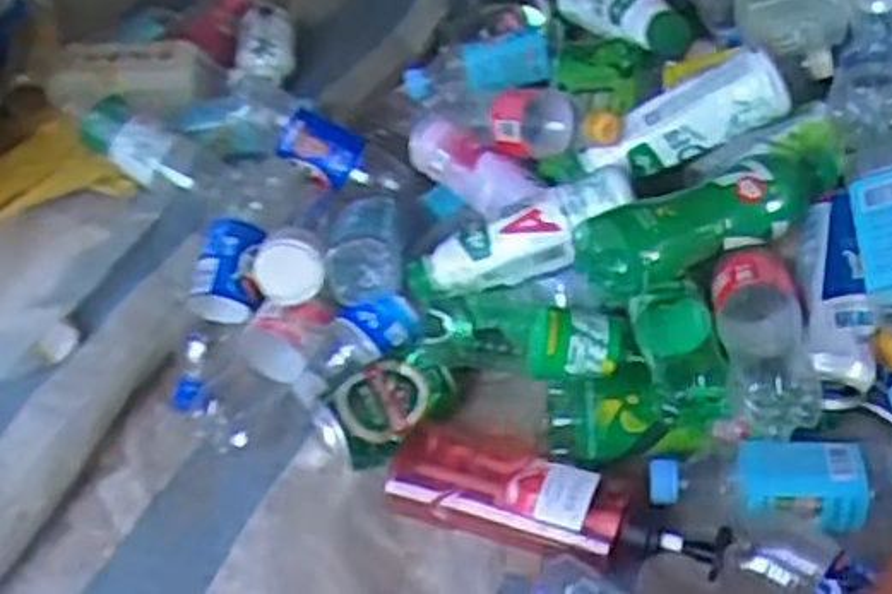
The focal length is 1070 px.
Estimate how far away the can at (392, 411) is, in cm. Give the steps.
Opposite edges: (331, 450), (438, 364)
Actual size ~ 11.2 cm
Size in pixels = sqrt((438 - 331)**2 + (450 - 364)**2) = 137 px
Distance from the camera = focal length * actual size / size in pixels = 1070 * 11.2 / 137 = 87.5 cm
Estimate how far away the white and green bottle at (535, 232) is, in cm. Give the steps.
Opposite edges: (411, 289), (634, 193)
Actual size ~ 20.2 cm
Size in pixels = sqrt((634 - 411)**2 + (289 - 193)**2) = 243 px
Distance from the camera = focal length * actual size / size in pixels = 1070 * 20.2 / 243 = 88.9 cm
